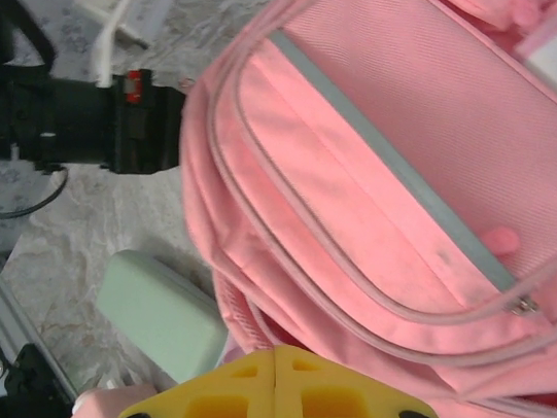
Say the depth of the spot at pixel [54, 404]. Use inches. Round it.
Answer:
It's about 18 inches away.
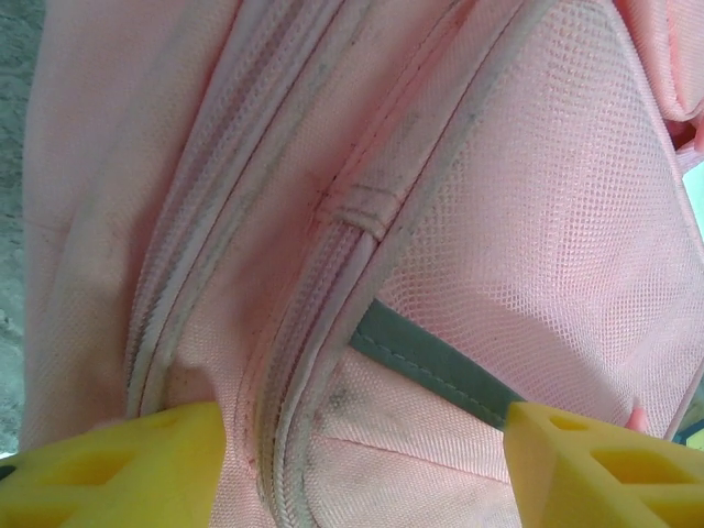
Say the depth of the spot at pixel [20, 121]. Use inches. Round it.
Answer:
It's about 4 inches away.
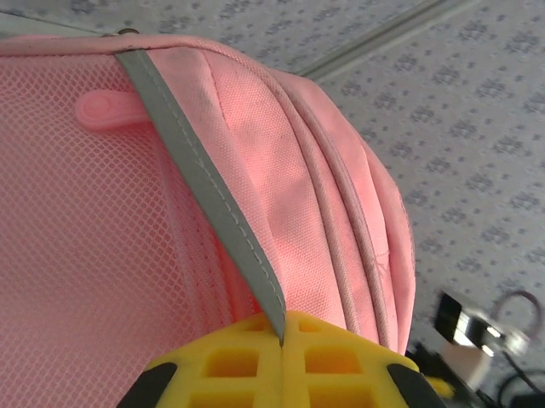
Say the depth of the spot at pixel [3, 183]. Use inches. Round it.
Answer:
It's about 4 inches away.
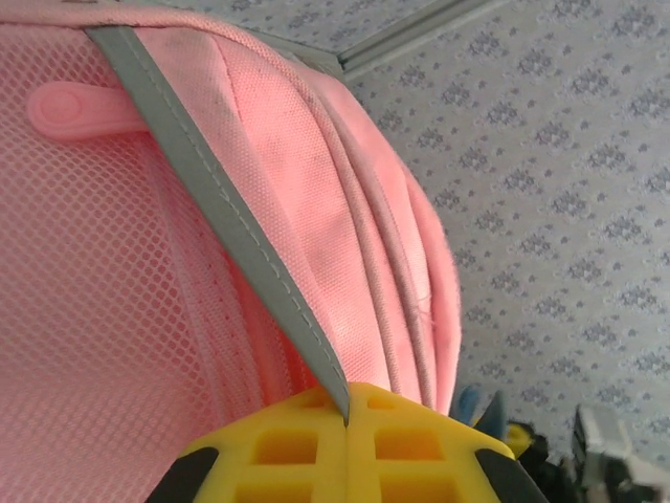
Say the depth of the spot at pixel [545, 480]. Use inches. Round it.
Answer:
It's about 13 inches away.
